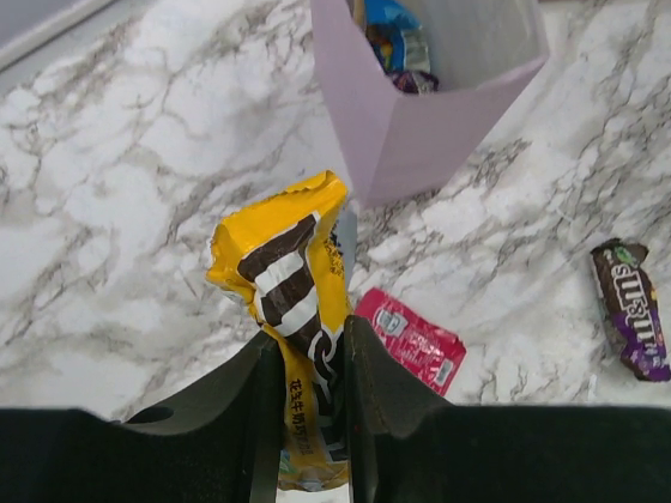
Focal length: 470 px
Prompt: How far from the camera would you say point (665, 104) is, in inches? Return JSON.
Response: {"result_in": 17.4}

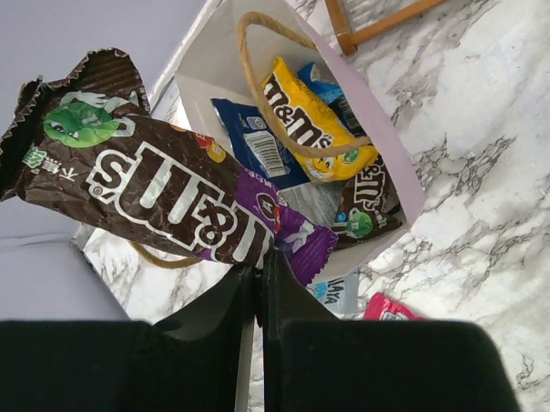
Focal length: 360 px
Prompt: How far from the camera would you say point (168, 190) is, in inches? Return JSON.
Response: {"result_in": 4.3}

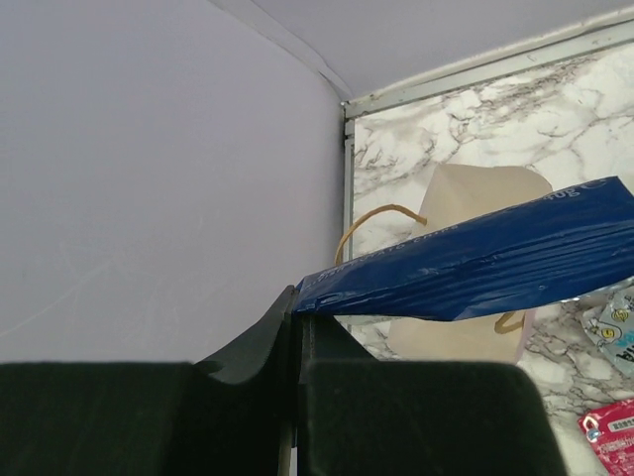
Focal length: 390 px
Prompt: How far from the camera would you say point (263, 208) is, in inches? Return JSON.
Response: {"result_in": 18.4}

